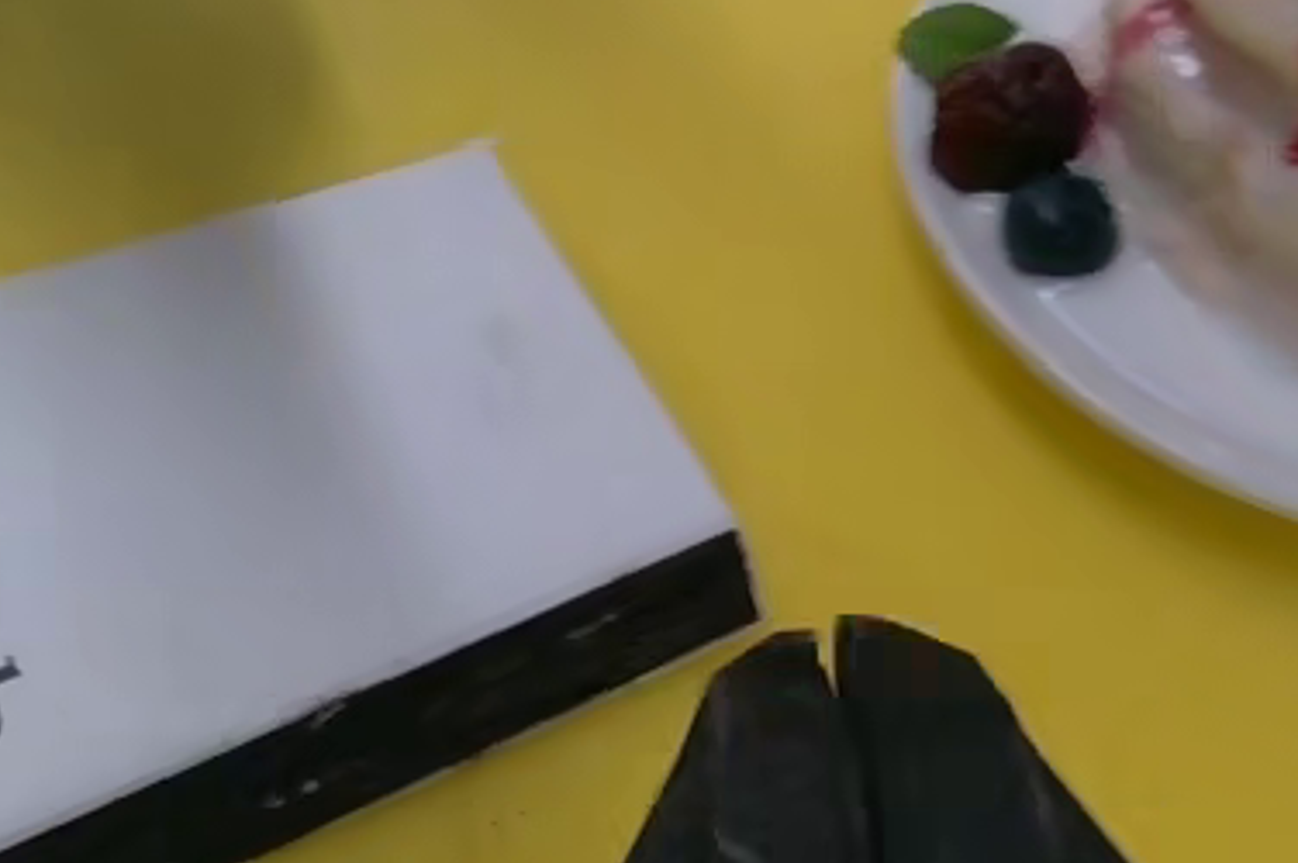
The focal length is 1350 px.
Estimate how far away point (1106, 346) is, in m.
0.16
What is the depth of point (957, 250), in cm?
16.7
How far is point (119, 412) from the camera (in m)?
0.14
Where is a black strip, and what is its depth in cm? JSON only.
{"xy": [391, 737], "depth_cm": 13.0}
